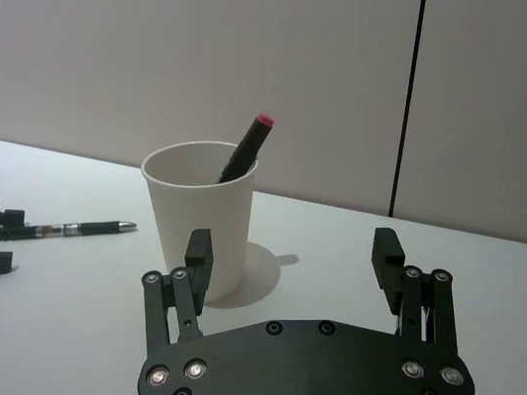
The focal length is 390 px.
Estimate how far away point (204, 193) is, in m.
0.256
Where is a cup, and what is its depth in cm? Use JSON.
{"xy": [181, 172], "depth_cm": 32.7}
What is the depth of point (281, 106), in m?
0.444
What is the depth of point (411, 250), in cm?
38.2
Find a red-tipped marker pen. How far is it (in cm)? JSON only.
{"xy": [241, 161], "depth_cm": 29.5}
